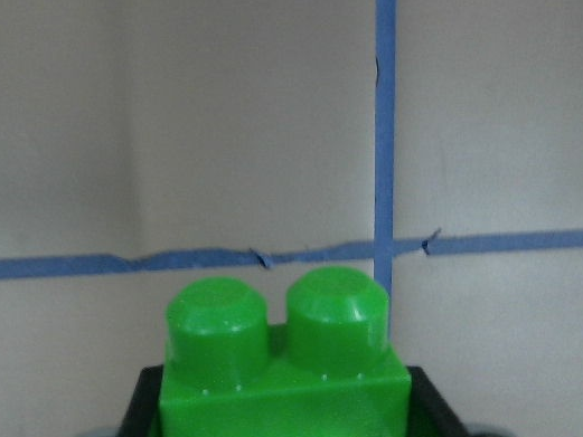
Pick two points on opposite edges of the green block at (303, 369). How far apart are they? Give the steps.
Actual size ≈ 6.2 cm
Edges: (165, 369), (405, 369)
Apparent size = 405 - 165 = 240 px
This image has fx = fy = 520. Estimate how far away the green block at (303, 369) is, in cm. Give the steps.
Depth = focal length * actual size / apparent size = 520 * 6.2 / 240 = 13.4 cm
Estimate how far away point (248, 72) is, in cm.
24.4
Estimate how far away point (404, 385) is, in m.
0.130
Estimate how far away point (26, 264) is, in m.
0.247
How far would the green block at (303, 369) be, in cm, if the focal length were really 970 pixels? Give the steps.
Depth = focal length * actual size / apparent size = 970 * 6.2 / 240 = 25.1 cm
